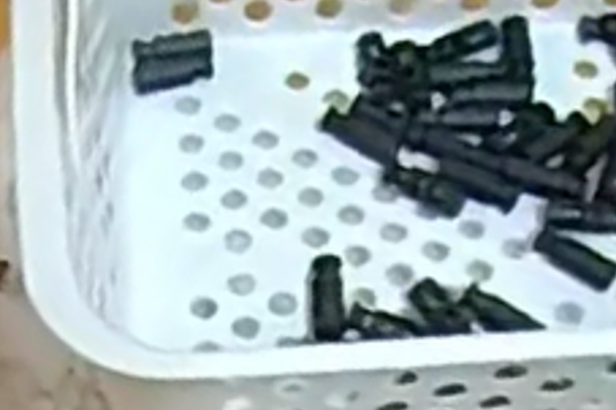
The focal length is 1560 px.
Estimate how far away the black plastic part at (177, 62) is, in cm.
48.5
